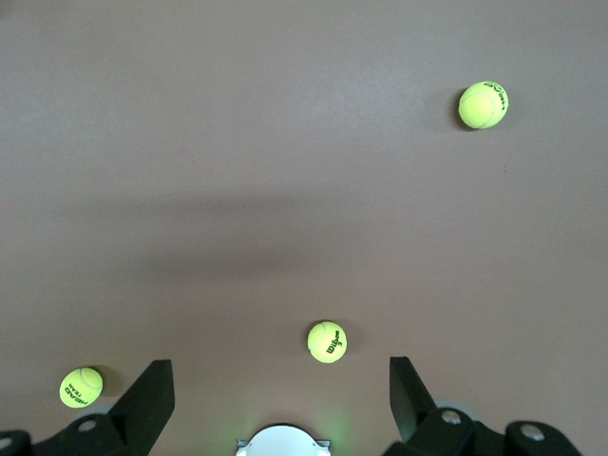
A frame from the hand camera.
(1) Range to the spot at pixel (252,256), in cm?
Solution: 64.3
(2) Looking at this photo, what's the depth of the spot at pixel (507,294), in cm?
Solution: 64.9
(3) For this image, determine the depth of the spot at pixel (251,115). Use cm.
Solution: 58.5
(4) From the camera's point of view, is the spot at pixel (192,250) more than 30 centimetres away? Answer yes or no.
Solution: yes
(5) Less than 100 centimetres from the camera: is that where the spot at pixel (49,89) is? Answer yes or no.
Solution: yes
